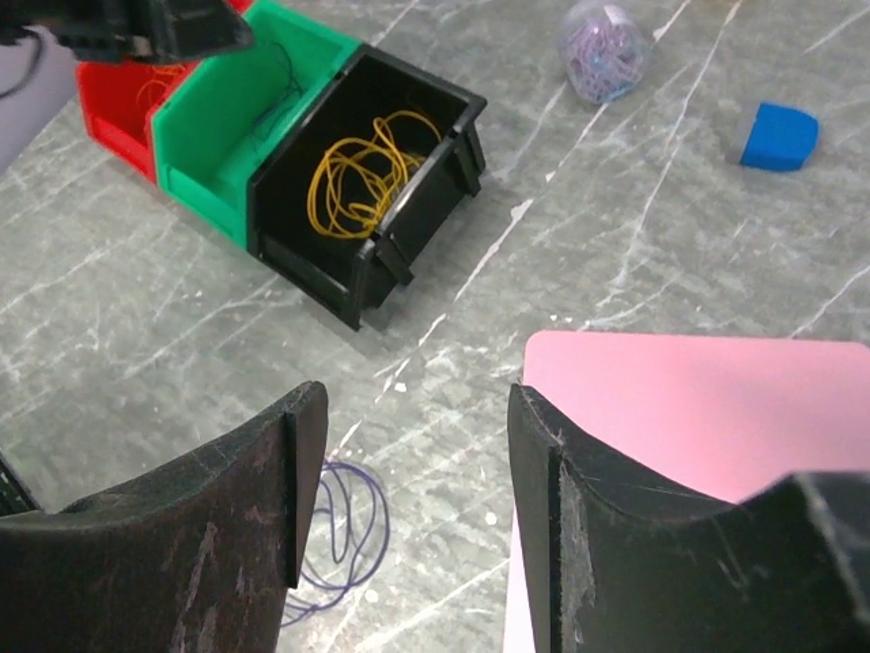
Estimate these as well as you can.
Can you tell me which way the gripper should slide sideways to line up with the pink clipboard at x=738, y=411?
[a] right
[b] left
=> [a]
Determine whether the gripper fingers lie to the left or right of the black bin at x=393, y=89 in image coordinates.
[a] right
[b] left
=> [a]
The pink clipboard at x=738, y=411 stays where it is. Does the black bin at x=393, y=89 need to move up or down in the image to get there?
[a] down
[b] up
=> [a]
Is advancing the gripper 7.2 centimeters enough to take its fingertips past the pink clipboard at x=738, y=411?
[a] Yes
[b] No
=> [b]
